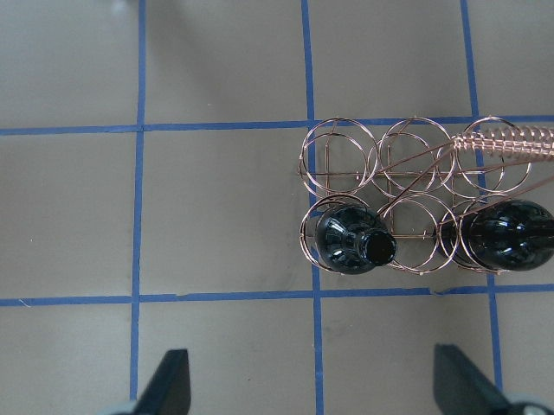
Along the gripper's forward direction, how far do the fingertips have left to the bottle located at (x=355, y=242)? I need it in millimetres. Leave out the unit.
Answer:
173
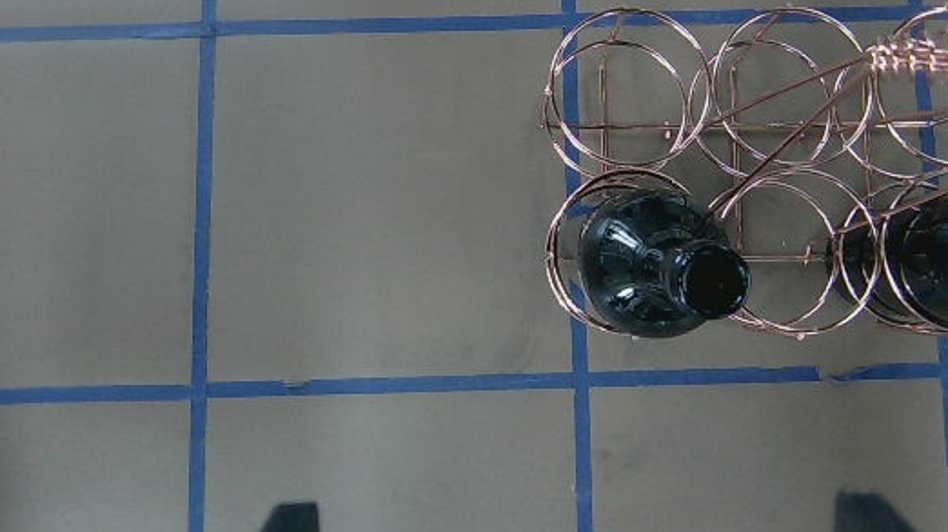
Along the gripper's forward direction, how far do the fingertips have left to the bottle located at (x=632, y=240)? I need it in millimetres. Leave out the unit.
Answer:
224
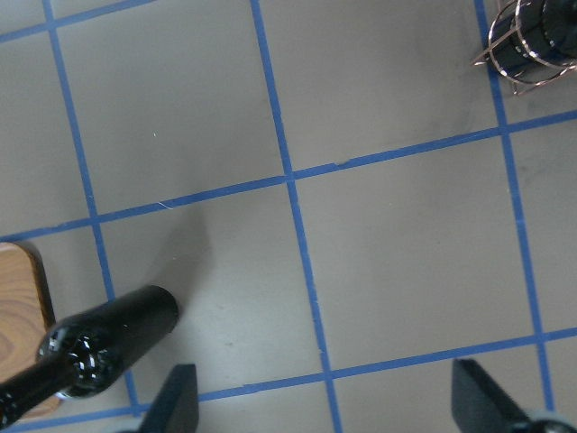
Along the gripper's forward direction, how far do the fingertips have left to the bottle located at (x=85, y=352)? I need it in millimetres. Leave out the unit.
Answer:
168
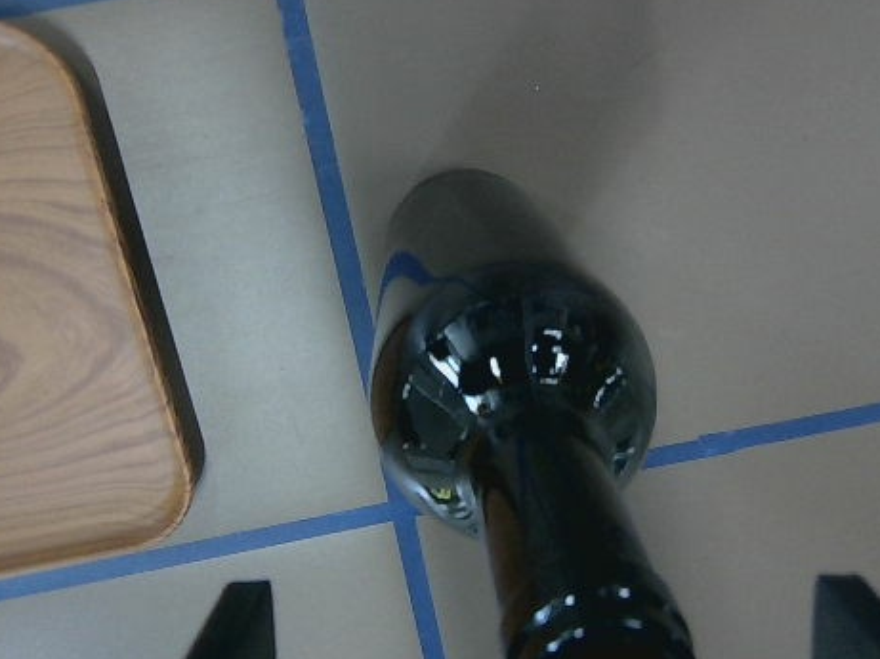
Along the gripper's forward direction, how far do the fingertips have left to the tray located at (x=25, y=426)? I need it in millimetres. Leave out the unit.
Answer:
210
